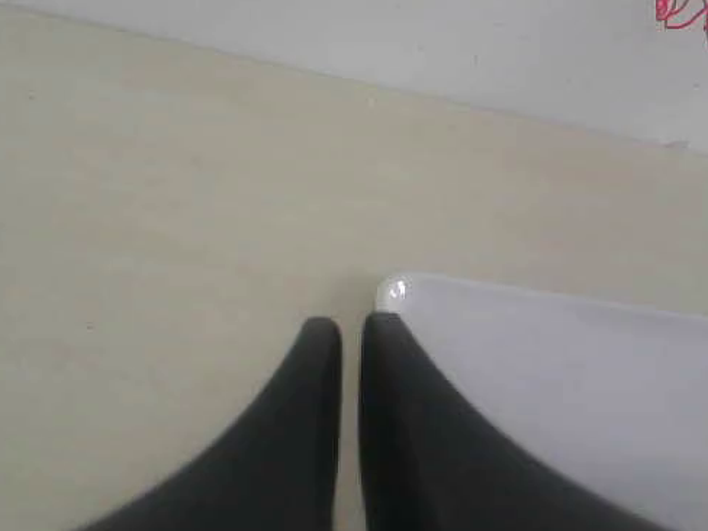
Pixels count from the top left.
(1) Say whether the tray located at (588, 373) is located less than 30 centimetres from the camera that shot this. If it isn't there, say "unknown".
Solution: nope
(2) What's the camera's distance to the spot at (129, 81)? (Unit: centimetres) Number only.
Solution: 57.7
